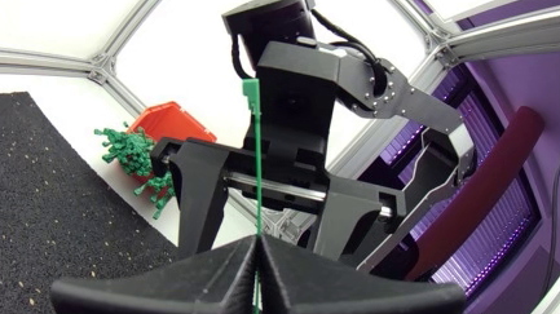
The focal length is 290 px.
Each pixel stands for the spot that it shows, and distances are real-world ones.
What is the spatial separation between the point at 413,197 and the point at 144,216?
42.9cm

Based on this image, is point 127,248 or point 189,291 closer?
point 189,291

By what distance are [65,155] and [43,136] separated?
50 millimetres

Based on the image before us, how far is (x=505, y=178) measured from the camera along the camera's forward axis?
2.007 metres

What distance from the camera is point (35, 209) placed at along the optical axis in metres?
0.247

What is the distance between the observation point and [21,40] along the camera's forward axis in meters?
0.390

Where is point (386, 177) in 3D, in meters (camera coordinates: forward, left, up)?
(1.868, -0.710, -0.135)

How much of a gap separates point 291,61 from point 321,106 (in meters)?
0.028

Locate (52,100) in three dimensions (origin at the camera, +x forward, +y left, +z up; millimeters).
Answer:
(454, 456, 119)

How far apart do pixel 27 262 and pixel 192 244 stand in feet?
0.701

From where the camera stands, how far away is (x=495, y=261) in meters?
2.929

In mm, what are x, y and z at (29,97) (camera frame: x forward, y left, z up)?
(369, 438, 109)

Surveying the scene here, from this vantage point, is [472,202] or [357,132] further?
[472,202]

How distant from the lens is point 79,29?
0.549 m

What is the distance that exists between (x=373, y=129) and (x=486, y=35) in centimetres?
40.6

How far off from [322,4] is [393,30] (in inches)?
8.69

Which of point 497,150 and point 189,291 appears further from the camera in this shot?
point 497,150

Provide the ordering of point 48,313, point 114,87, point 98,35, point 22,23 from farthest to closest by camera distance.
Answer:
point 114,87, point 98,35, point 22,23, point 48,313

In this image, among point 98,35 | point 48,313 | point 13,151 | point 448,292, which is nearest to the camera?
point 448,292

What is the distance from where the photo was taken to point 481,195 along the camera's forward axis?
6.724 feet

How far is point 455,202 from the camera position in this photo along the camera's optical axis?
2.196 meters

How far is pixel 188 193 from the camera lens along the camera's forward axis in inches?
6.00

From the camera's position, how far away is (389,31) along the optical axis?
2.488 feet
